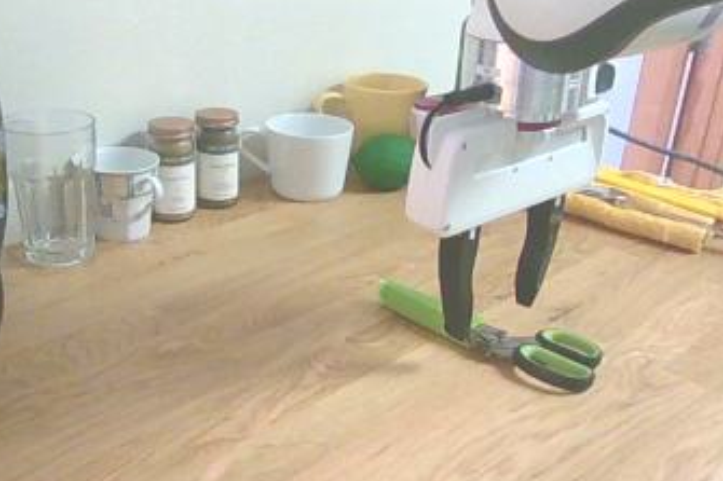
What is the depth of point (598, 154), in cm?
66.9
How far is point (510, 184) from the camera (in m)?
0.601
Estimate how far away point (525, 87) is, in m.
0.559
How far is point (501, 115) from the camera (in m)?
0.572
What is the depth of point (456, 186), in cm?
55.9
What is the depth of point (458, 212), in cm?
57.0
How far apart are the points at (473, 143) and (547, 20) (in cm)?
13.4
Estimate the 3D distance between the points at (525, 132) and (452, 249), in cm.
9.8
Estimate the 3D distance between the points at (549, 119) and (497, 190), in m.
0.063
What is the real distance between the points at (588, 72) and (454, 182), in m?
0.128
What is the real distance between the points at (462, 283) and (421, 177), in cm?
10.0
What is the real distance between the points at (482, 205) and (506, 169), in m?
0.033
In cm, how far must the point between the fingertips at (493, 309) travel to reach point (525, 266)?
4.8
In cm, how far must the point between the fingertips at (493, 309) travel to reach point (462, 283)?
7.1
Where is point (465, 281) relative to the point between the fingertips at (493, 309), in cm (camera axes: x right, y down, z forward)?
-3.4, -2.5, -6.0
